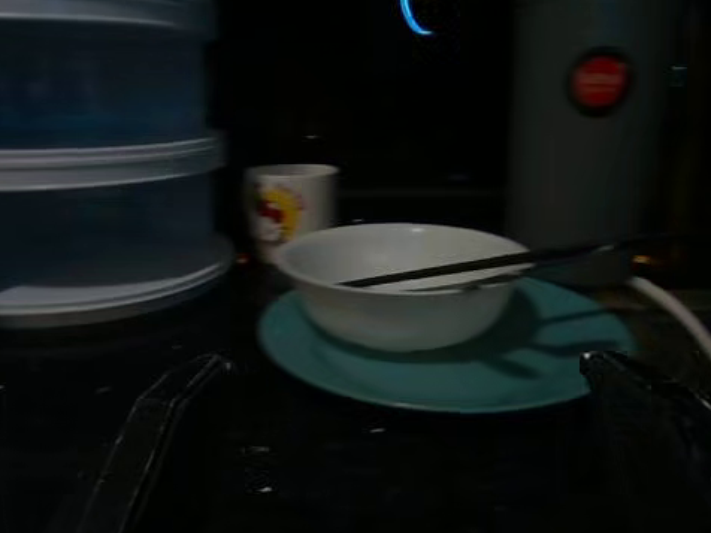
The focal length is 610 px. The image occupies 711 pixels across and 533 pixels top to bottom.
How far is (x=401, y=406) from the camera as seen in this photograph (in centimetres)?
28.1

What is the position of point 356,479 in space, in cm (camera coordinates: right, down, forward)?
(0.0, 9.1, 25.7)

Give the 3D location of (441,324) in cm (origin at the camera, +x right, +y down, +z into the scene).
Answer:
(4.6, 3.1, 32.7)

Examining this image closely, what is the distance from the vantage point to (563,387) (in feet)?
1.008

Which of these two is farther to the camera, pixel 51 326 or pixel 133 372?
pixel 51 326

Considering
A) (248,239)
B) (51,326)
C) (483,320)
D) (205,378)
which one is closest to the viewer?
(205,378)

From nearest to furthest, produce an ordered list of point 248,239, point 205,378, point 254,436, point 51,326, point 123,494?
point 123,494 < point 205,378 < point 254,436 < point 51,326 < point 248,239

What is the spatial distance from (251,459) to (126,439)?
0.677 feet

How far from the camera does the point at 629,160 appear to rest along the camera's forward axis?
17.81 inches

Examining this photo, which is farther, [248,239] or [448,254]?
[248,239]

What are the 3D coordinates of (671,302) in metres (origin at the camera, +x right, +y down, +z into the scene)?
(0.225, 0.026, 0.428)

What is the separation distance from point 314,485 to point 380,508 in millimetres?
31

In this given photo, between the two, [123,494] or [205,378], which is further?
[205,378]

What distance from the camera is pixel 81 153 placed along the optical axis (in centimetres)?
39.5

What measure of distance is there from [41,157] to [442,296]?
0.883 feet

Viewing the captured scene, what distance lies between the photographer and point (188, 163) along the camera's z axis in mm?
442

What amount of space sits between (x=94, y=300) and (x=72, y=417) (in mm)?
128

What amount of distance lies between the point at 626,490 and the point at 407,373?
0.247m

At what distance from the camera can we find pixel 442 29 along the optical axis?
58.1cm

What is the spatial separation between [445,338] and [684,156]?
0.317 m

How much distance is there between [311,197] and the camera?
522mm

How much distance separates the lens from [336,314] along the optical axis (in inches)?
13.28

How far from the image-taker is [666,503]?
7.6cm
